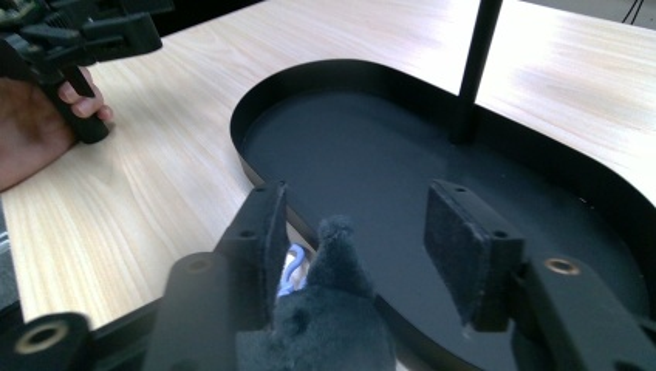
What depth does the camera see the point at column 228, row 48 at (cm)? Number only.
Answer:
40.5
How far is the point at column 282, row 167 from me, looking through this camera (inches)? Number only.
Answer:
10.1
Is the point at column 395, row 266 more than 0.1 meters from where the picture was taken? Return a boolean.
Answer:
True
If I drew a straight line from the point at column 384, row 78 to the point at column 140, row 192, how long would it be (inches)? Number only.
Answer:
8.6
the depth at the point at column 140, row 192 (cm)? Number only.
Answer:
25.1
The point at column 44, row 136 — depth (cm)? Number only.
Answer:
27.3
